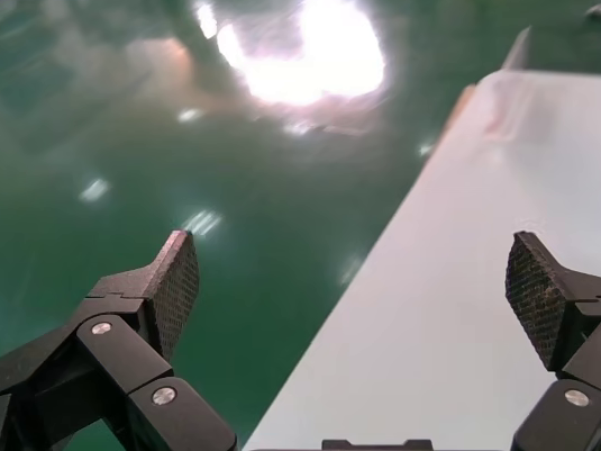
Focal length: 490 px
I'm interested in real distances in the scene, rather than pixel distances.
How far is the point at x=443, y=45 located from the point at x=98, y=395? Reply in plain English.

The actual distance between the point at x=443, y=45 and the point at x=98, y=395 is close to 10.3 feet.

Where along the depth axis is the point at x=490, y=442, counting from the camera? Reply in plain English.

The photo places the point at x=490, y=442 at a depth of 1.5 feet.

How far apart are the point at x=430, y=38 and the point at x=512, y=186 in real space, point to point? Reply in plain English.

The distance from the point at x=430, y=38 to the point at x=512, y=186 is 8.4 feet.

